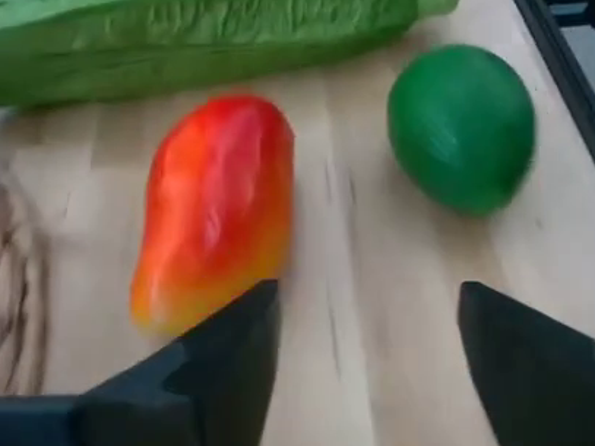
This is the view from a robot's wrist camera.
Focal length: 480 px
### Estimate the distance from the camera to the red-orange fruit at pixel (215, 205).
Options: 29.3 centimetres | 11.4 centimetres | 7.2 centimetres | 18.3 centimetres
18.3 centimetres

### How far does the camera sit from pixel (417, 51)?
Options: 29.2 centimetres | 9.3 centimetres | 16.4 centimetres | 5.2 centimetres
29.2 centimetres

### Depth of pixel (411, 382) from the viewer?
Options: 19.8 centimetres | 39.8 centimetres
19.8 centimetres

